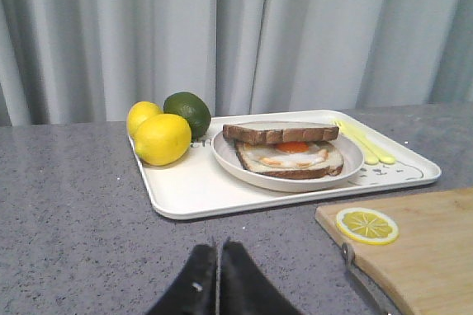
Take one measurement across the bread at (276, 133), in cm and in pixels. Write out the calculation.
Actual size: about 15.1 cm
Endpoints: (223, 133), (338, 133)
Apparent size = 338 - 223 = 115 px
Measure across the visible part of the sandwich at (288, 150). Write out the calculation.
Actual size: about 13.6 cm
Endpoints: (235, 150), (338, 150)
Apparent size = 338 - 235 = 103 px
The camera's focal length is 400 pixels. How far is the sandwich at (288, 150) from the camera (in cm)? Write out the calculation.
Distance from the camera = focal length * actual size / apparent size = 400 * 13.6 / 103 = 52.8 cm
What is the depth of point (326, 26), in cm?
74.6
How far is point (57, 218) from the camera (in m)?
0.418
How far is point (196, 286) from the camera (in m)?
0.092
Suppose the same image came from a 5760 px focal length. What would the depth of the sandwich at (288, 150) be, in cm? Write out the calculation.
Distance from the camera = focal length * actual size / apparent size = 5760 * 13.6 / 103 = 760.5 cm
